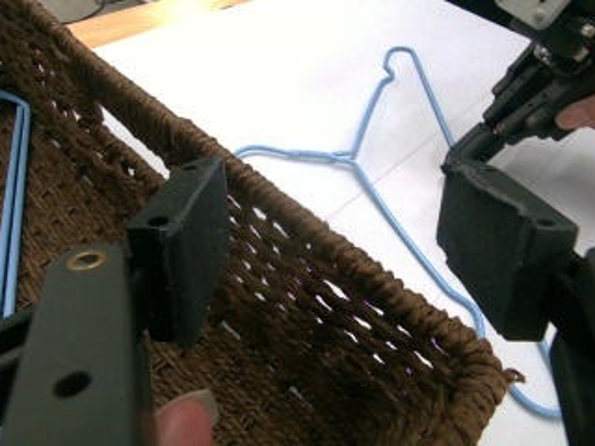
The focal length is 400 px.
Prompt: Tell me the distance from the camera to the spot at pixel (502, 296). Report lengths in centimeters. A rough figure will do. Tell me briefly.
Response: Approximately 9 centimeters.

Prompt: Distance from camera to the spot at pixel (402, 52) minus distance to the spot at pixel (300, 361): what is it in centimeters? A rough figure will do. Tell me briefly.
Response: Around 27 centimeters, I think.

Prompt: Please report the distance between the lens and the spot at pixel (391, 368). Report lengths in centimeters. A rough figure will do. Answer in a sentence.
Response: The camera is 14 centimeters from the spot at pixel (391, 368).

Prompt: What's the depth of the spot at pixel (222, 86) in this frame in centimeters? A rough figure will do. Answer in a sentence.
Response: Its depth is about 37 centimeters.

